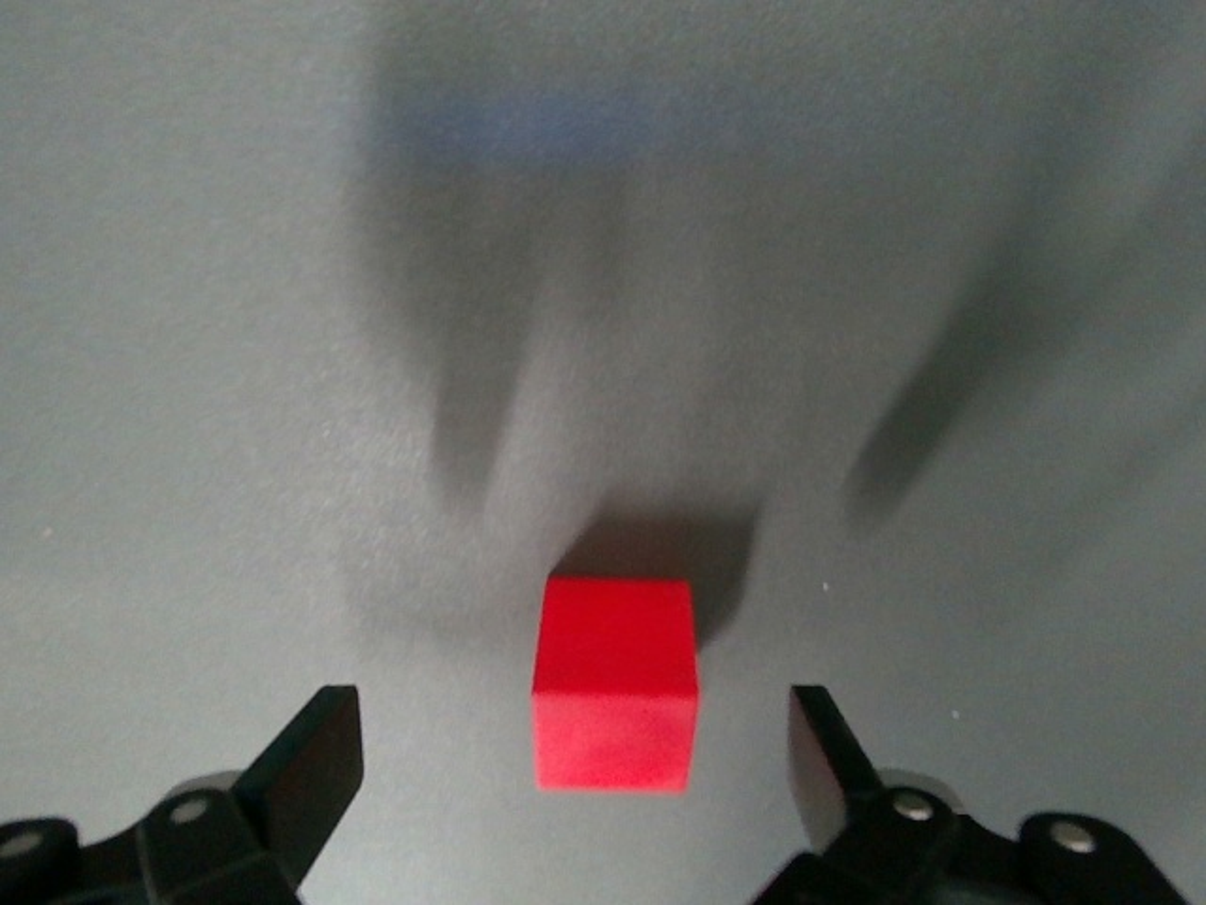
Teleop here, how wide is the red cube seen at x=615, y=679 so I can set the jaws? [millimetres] 33
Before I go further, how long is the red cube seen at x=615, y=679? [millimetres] 47
